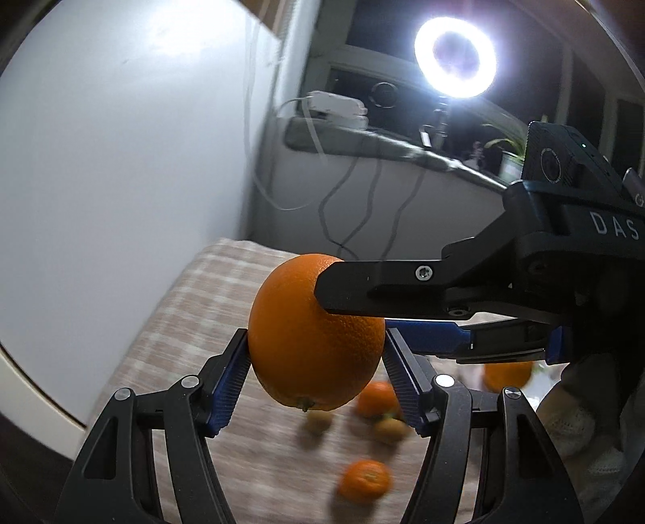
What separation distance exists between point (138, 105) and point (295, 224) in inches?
20.21

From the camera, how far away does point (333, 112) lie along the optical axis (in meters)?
0.51

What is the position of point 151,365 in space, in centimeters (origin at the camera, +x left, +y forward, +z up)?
(16.0, 18.5, -9.3)

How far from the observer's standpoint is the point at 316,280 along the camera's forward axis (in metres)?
0.10

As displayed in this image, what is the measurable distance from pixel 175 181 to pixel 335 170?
38.9 cm

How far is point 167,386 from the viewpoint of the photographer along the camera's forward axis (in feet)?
0.57

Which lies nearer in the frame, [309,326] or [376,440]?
[309,326]

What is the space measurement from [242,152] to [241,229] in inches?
7.50

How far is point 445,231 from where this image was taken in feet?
2.02

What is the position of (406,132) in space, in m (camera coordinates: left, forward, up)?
(-0.486, 1.159, 0.751)

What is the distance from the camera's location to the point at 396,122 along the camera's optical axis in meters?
1.14

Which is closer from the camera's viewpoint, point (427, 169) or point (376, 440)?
point (376, 440)

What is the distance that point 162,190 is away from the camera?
0.759 feet

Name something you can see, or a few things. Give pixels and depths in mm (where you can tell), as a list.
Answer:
- checked cloth [194,322]: 242 mm
- ring light [455,57]
- large orange [298,354]: 91 mm

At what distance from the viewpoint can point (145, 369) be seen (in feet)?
0.59

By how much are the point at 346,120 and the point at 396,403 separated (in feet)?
1.93

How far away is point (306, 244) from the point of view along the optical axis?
0.67m

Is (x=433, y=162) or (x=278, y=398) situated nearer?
(x=278, y=398)
